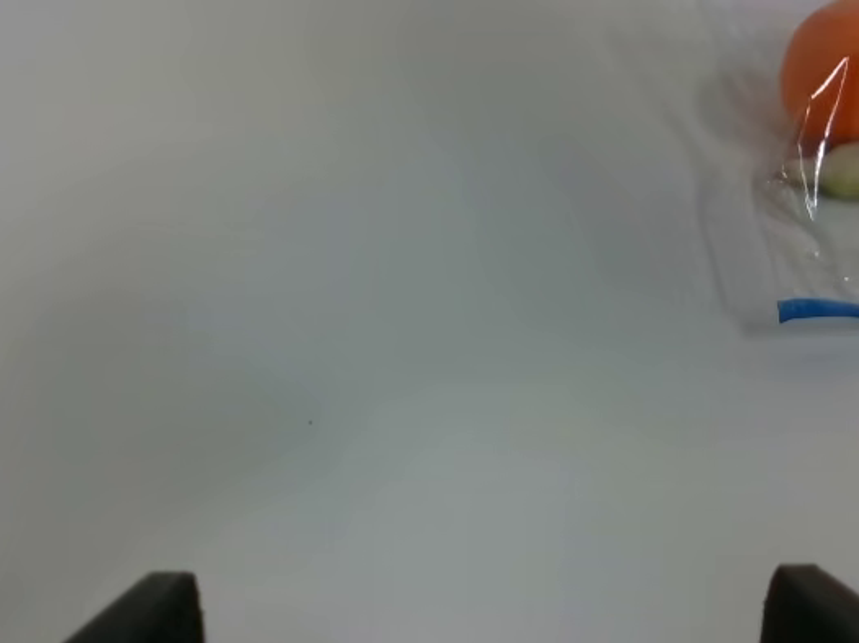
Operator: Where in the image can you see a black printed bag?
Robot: I can't answer that: there isn't a black printed bag in the photo.
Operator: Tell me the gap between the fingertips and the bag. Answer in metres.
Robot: 0.414 m
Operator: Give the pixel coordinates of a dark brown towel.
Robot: I'd need a view that shows the dark brown towel, and this one doesn't.
